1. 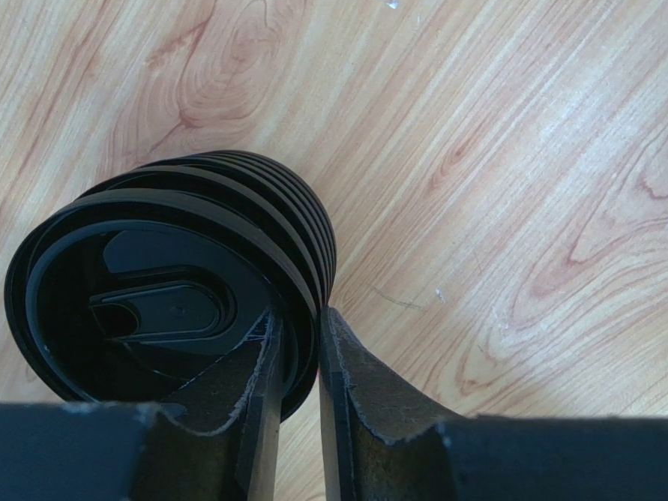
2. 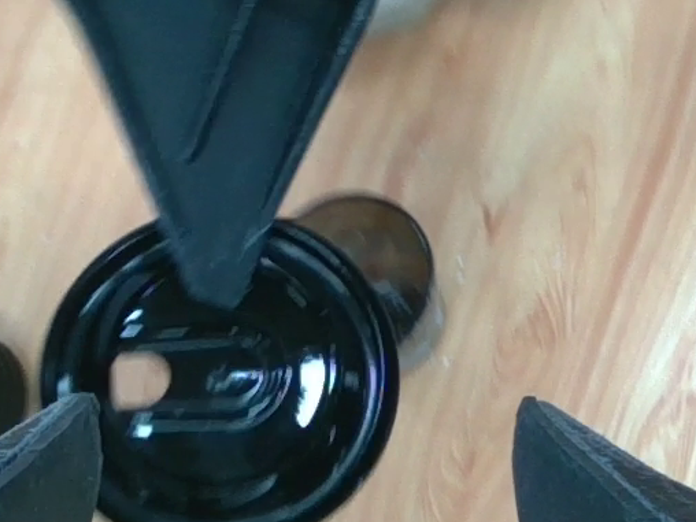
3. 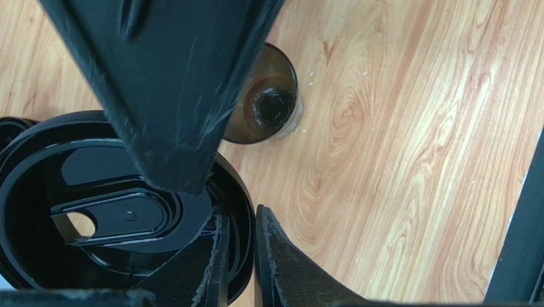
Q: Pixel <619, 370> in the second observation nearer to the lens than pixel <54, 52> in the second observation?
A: yes
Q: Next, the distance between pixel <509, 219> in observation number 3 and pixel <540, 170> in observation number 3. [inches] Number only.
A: 2.0
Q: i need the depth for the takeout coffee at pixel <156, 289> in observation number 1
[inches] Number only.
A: 6.1
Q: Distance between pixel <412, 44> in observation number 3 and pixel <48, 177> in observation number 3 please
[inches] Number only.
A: 14.2
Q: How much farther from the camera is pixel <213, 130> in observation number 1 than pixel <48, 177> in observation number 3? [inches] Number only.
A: 2.8
